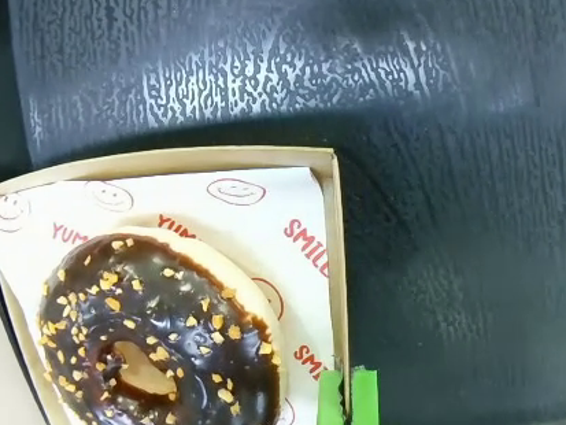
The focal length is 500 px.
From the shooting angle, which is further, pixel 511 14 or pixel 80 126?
pixel 80 126

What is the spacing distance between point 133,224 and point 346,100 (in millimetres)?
80

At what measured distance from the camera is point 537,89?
0.156 meters

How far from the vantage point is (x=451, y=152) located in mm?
166

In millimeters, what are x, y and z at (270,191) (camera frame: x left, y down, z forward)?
(4, -6, 139)

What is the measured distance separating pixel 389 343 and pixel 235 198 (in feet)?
0.308

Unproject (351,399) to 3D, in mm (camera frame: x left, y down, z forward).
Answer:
(-18, 49, 124)

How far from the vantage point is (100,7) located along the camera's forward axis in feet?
0.525

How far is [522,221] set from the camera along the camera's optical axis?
171 millimetres

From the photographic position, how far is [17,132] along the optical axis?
17.4cm

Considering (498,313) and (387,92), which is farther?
(498,313)

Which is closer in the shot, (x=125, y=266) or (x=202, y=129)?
(x=125, y=266)

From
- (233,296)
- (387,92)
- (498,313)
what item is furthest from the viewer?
(498,313)

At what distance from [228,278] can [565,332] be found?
14.6 cm

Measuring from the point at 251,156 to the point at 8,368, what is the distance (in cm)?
18.7

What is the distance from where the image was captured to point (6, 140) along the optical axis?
0.171 meters

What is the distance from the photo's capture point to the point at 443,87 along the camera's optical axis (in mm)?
159

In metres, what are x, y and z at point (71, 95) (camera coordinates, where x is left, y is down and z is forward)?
(0.079, -0.044, 0.171)

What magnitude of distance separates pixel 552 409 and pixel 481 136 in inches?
5.39

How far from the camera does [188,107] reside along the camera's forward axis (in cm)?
16.9

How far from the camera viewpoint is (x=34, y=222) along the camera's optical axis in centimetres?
15.8

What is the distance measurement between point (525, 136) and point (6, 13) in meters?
0.200

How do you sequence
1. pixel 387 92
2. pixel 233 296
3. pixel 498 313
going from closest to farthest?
pixel 233 296 → pixel 387 92 → pixel 498 313
